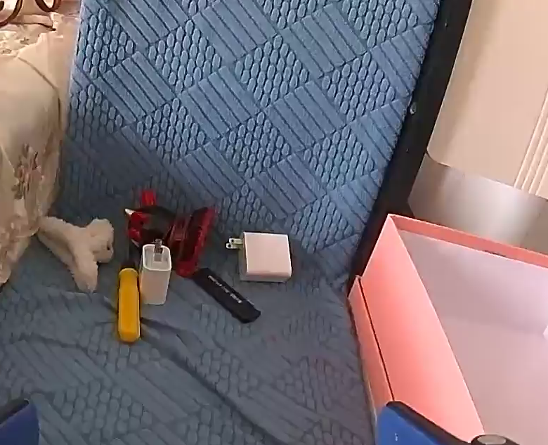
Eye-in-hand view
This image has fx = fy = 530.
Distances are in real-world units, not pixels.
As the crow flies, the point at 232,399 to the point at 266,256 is 19.5 centimetres.
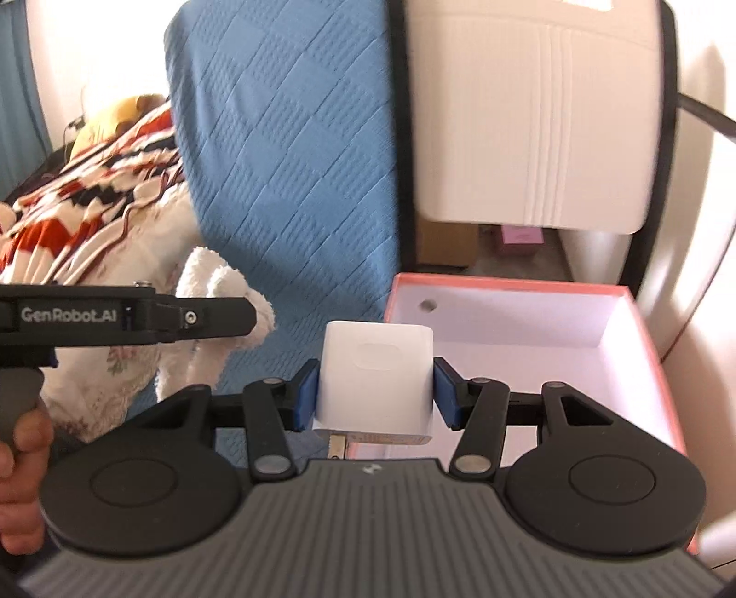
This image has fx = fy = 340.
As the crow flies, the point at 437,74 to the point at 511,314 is 29.8 centimetres.
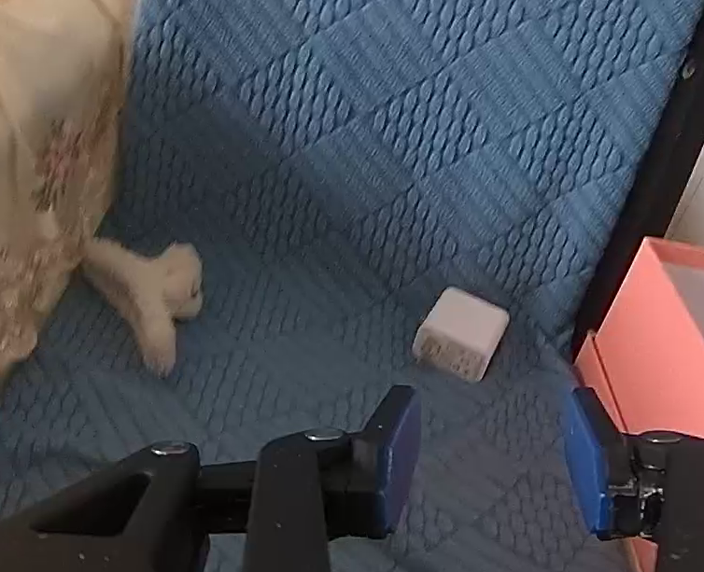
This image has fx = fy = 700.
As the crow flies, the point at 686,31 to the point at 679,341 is 20.4 centimetres.
